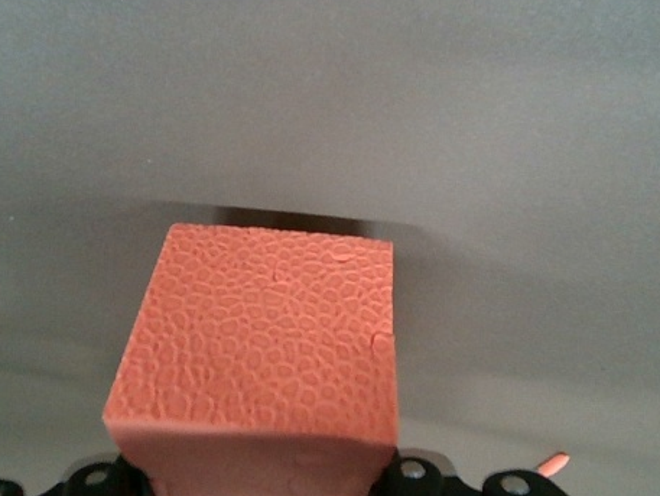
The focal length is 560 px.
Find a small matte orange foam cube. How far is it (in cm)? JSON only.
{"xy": [253, 396], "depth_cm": 11.0}
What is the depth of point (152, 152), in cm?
16.0
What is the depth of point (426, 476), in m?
0.113
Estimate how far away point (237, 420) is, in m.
0.107
